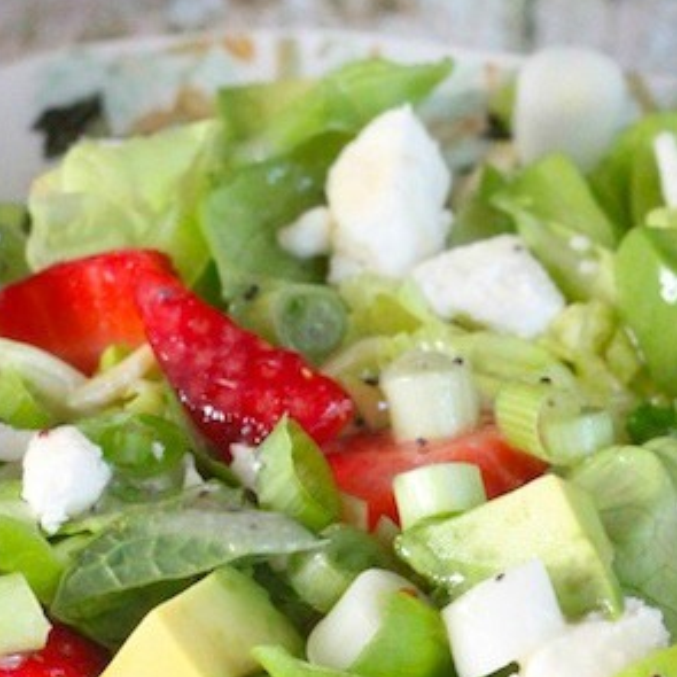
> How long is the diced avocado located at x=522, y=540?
2.2 cm.
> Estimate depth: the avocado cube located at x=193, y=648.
32.6 cm.
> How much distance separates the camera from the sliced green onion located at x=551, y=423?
35.5 cm.
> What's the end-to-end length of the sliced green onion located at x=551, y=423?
1.4 cm.
